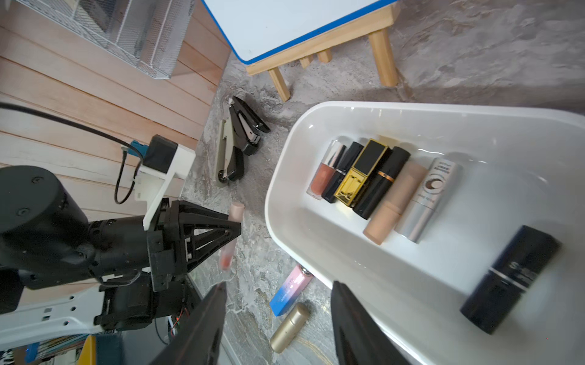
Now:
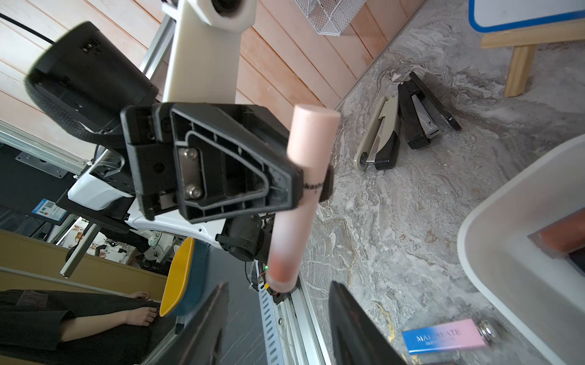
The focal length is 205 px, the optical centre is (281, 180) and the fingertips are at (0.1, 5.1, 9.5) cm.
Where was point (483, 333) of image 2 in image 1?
[303, 270]
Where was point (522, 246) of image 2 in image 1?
[307, 198]
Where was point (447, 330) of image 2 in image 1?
[288, 281]
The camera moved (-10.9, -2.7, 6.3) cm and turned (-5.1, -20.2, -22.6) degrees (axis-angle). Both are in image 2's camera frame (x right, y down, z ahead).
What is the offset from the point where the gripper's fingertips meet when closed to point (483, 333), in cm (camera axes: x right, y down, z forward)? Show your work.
In image 1: (303, 270)
Lens distortion: small
Without the rotation = (303, 270) rotated by (5.1, 20.2, 22.6) degrees = (342, 271)
Disparity in x = 342 - 483 = -141 px
Pixels from centre = 342 - 281 = 61 px
Depth = (focal length · move right - pixels from centre · move ahead) / disparity = (205 · (-10.9) - 61 · 6.3) / (-141) = (-2234.5 - 384.3) / (-141) = -2618.8 / (-141) = 18.6 cm
Right of the camera ≈ 18.5 cm
Down from the camera ≈ 13.1 cm
From the fingertips = (right, down, depth) - fingertips = (18.5, 13.1, 18.6) - (0.1, 5.1, 9.5) = (18.4, 8.0, 9.1) cm
If I closed now, would that point be between the fingertips? no
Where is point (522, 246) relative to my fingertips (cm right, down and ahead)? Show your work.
In image 1: (307, 198)
Lens distortion: small
Without the rotation = (307, 198) rotated by (5.1, 20.2, 22.6) degrees = (378, 206)
Disparity in x = 378 - 522 = -144 px
Pixels from centre = 378 - 281 = 97 px
Depth = (focal length · move right - pixels from centre · move ahead) / disparity = (205 · (-10.9) - 97 · 6.3) / (-144) = (-2234.5 - 611.1) / (-144) = -2845.6 / (-144) = 19.8 cm
Right of the camera ≈ 23.4 cm
Down from the camera ≈ 6.0 cm
From the fingertips = (right, down, depth) - fingertips = (23.4, 6.0, 19.8) - (0.1, 5.1, 9.5) = (23.3, 0.9, 10.3) cm
If I closed now, would that point be between the fingertips? no
